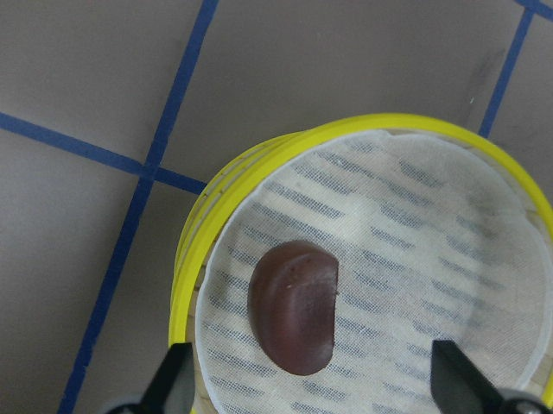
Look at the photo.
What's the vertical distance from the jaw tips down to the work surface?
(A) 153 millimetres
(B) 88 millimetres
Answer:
(A) 153 millimetres
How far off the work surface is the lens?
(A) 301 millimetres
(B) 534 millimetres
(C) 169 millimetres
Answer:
(A) 301 millimetres
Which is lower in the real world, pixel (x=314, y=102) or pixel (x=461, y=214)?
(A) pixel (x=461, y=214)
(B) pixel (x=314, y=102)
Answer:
(B) pixel (x=314, y=102)
